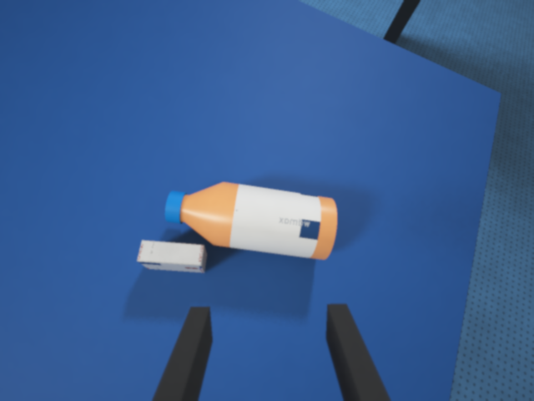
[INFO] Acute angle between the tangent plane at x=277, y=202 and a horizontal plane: 13°
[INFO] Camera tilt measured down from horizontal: 65°
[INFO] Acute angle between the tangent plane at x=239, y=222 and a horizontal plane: 31°
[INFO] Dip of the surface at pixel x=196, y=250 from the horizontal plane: 1°
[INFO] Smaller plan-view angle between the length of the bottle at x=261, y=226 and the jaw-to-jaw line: 7°
